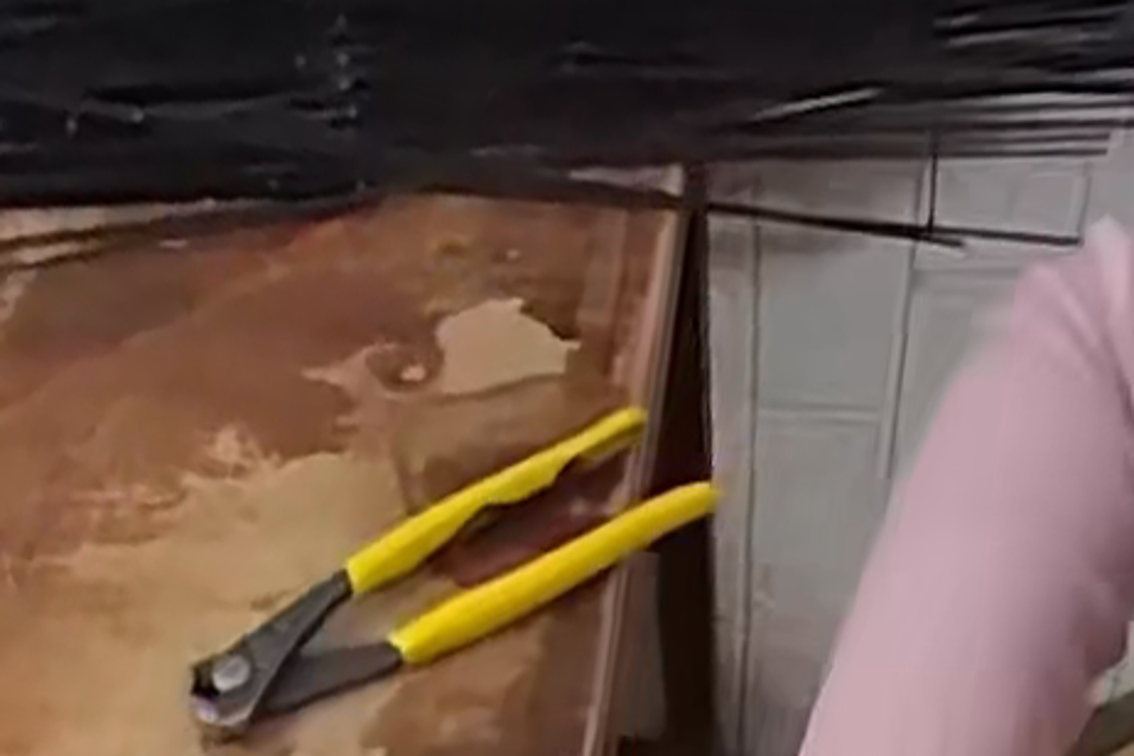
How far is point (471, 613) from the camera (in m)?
0.496
